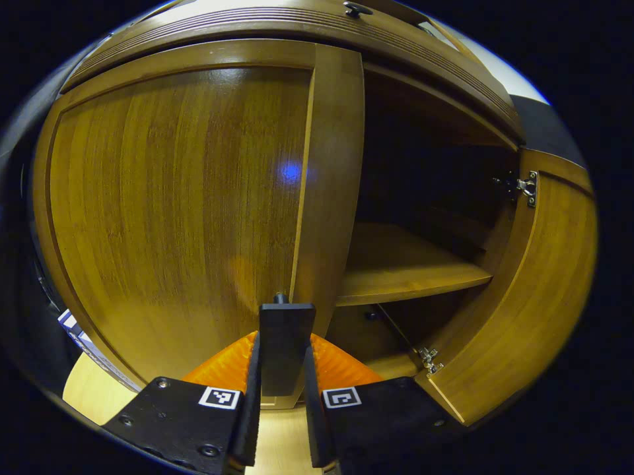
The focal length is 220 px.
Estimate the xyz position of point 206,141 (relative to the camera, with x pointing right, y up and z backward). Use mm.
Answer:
(-60, 63, -96)

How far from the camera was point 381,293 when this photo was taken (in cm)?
16.2

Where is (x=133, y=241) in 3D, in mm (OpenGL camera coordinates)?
(-123, -3, -104)

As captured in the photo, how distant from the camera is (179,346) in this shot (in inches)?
5.70

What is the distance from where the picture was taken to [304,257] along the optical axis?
13.8cm

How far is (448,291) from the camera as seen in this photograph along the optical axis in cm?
18.4

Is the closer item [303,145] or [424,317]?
[303,145]

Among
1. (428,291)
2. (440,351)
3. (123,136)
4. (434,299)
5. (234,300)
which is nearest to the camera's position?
(123,136)

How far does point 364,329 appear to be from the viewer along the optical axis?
44.0 centimetres

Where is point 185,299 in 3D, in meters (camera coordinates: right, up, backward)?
(-0.097, -0.054, -0.130)

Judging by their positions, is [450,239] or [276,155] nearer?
[276,155]

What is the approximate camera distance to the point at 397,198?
17.14 inches

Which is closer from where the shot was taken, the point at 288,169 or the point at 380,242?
the point at 288,169

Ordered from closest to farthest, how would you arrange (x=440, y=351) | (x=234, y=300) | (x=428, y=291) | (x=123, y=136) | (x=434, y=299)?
(x=123, y=136)
(x=234, y=300)
(x=428, y=291)
(x=440, y=351)
(x=434, y=299)

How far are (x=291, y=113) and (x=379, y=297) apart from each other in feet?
0.533

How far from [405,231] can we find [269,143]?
352 mm

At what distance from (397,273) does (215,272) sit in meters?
0.167

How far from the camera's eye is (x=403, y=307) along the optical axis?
1.449 ft

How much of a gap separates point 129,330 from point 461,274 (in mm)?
373

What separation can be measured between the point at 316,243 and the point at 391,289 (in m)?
0.087

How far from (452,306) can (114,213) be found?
45.5 centimetres

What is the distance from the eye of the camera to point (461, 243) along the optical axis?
28.7 centimetres

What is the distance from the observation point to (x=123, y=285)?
11.1cm
